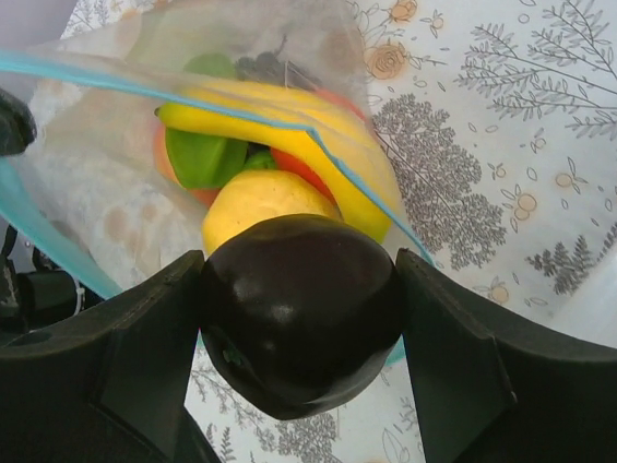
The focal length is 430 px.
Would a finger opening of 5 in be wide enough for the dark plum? yes
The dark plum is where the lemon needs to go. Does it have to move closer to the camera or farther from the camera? closer
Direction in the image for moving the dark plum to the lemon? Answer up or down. up
